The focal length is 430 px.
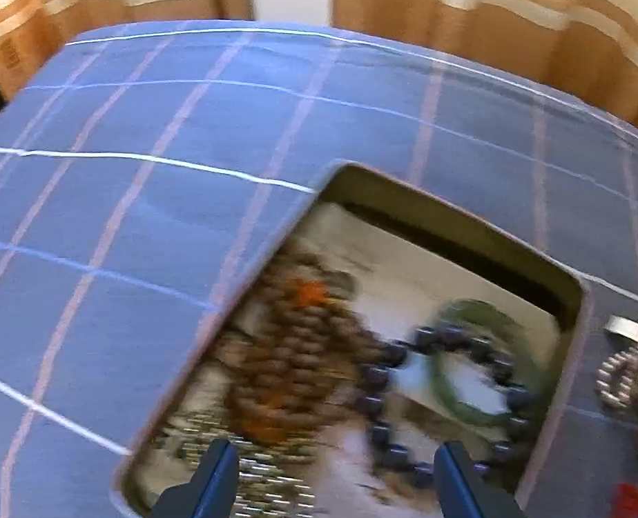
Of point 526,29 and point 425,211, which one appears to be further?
point 526,29

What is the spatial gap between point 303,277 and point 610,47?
0.72 metres

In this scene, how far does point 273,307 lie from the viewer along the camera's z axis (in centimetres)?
20.3

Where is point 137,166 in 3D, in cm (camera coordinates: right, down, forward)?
(-13.2, -7.2, 28.7)

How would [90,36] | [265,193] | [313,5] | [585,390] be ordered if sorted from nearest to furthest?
[585,390] < [265,193] < [90,36] < [313,5]

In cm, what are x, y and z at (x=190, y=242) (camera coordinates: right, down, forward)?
(-7.8, -1.2, 25.1)

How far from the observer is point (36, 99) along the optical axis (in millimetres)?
359

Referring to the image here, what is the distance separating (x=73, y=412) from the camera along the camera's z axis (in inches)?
7.75

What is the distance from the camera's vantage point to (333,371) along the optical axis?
0.658ft

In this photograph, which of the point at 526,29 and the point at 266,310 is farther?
the point at 526,29

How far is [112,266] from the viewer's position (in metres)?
0.24

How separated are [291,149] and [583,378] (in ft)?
0.78

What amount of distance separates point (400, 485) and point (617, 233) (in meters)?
0.24

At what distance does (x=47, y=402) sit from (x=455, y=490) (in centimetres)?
22.4

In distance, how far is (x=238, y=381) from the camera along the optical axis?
18.9 centimetres

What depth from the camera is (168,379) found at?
0.21 m

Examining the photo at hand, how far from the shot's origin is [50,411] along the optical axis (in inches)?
7.74
